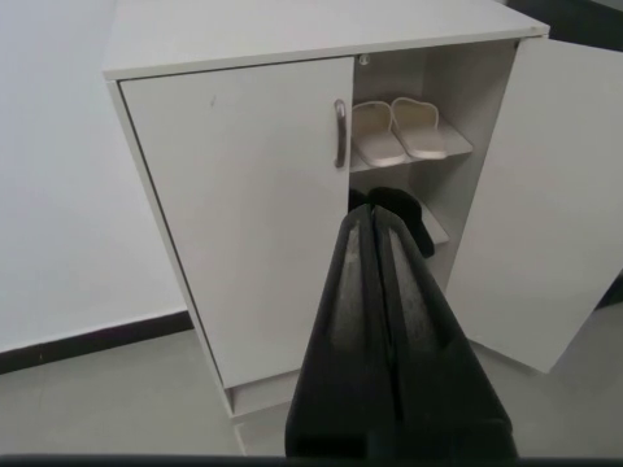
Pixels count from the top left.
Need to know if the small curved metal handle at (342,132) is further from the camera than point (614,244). no
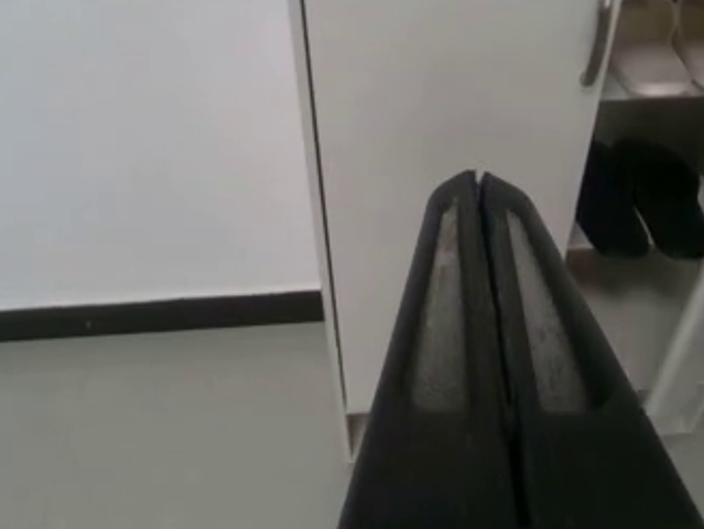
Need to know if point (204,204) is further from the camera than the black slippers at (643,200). yes
